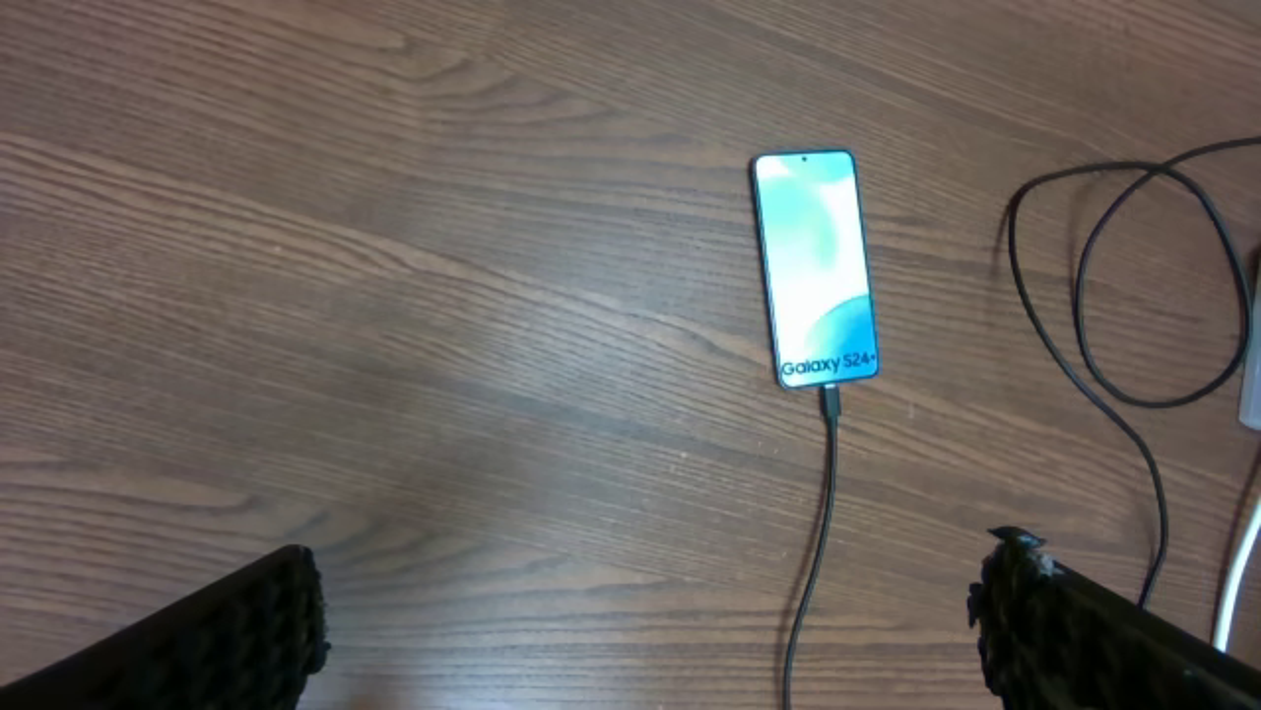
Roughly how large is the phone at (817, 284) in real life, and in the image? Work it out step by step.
Real span ≈ 15.7 cm
Edge pixels: (801, 151), (830, 384)
Span in pixels = sqrt((830 - 801)^2 + (384 - 151)^2) = 235 px
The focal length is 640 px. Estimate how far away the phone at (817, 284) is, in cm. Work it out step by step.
Depth = focal length * real span / span in pixels = 640 * 15.7 / 235 = 42.8 cm
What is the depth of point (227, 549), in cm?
35.7
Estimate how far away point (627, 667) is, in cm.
40.5
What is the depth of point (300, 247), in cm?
36.8
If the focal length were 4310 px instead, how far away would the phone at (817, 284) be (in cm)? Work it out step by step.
Depth = focal length * real span / span in pixels = 4310 * 15.7 / 235 = 287.9 cm
